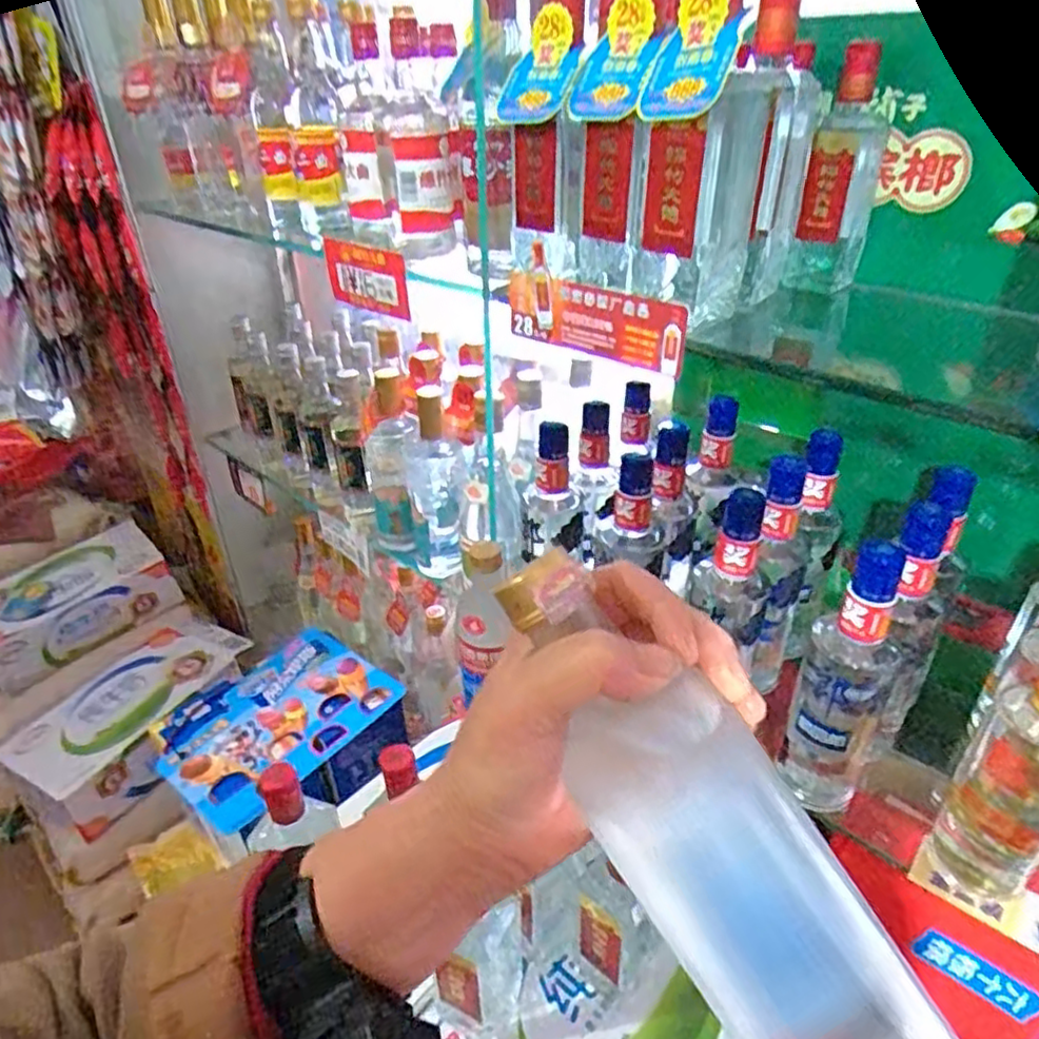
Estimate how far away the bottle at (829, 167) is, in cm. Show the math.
Opposite edges: (872, 40), (819, 295)
Real size ~ 22.7 cm
Size in pixels = sqrt((872 - 819)**2 + (295 - 40)**2) = 260 px
Focal length ~ 720 px
Distance = focal length * real size / size in pixels = 720 * 22.7 / 260 = 62.9 cm
